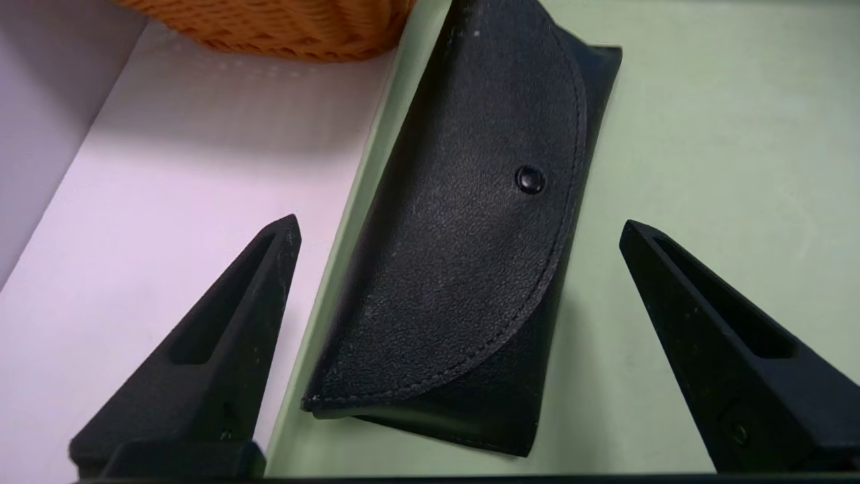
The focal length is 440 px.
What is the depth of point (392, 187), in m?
0.148
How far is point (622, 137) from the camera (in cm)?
17.5
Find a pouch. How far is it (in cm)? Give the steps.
Position in the image: (470, 255)
Opposite edges: (375, 197), (571, 242)
Size in the image = sqrt((571 - 375)**2 + (242 - 197)**2) = 201 px
Physical size ~ 6.7 cm
Depth = focal length * physical size / size in the image = 440 * 6.7 / 201 = 14.7 cm
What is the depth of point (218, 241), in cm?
19.6
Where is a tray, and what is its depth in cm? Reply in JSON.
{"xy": [705, 135], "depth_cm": 16.9}
